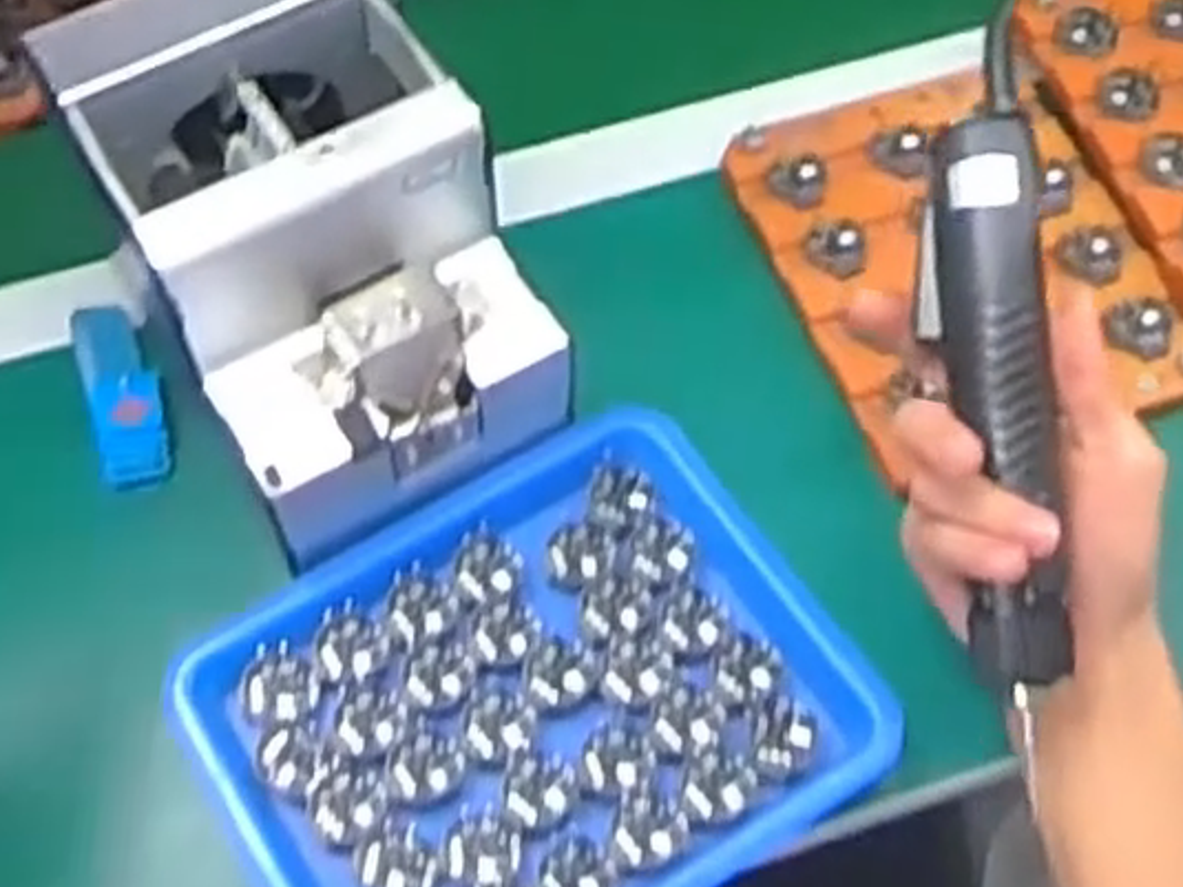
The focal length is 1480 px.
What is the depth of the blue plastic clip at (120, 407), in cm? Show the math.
Endpoints: (101, 305), (142, 486)
True size ≈ 7.7 cm
Apparent size = √((142 - 101)² + (486 - 305)²) = 186 px
Depth = focal length × true size / apparent size = 1480 × 7.7 / 186 = 61.3 cm
